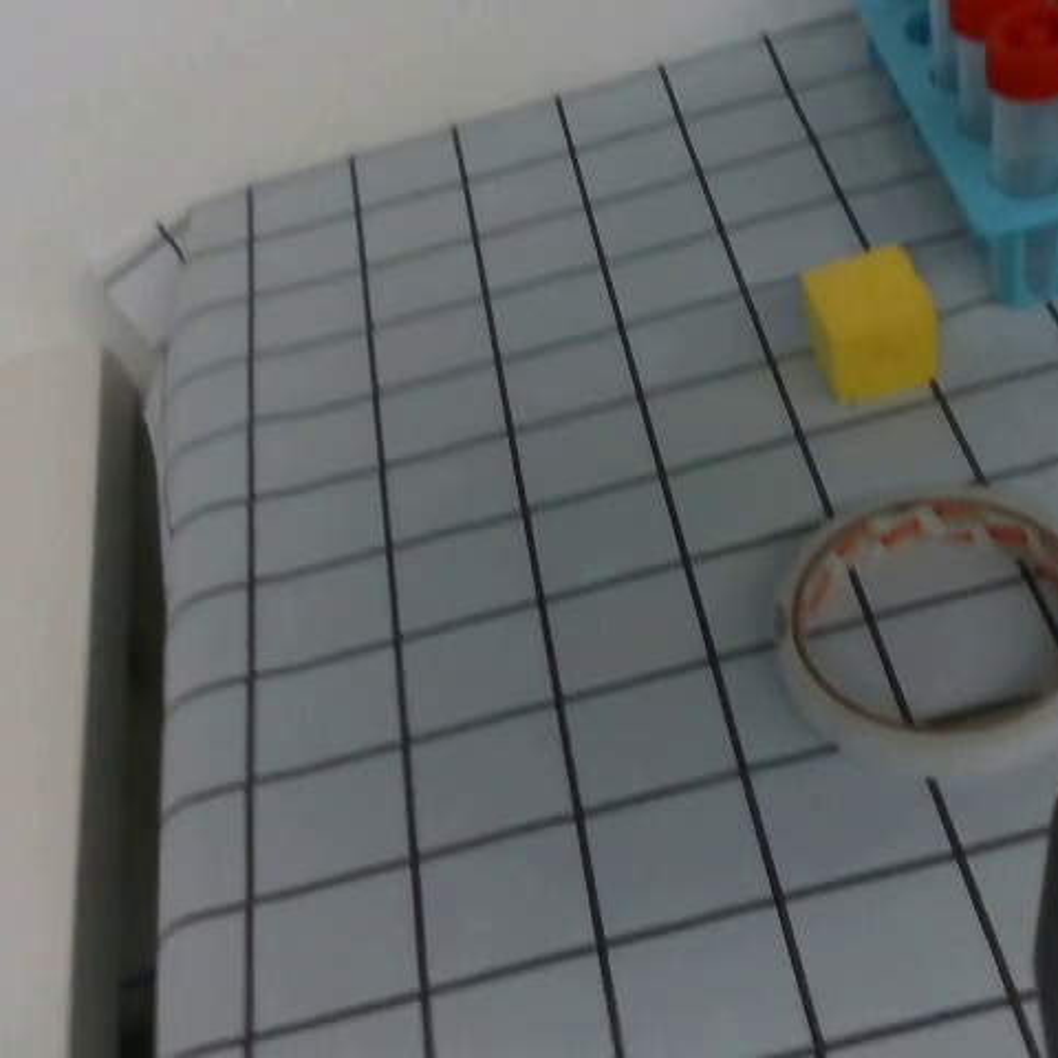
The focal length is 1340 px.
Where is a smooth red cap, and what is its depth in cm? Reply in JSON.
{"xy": [1037, 49], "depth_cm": 39.0}
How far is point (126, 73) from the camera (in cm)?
60.4
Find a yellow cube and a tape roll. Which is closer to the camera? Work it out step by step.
Yellow cube: pixel (869, 307), depth ≈ 45.6 cm
Tape roll: pixel (1021, 732), depth ≈ 36.5 cm
Comparison: 36.5 < 45.6
Closer to the camera: tape roll
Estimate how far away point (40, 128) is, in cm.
61.7
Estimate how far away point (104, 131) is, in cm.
62.3
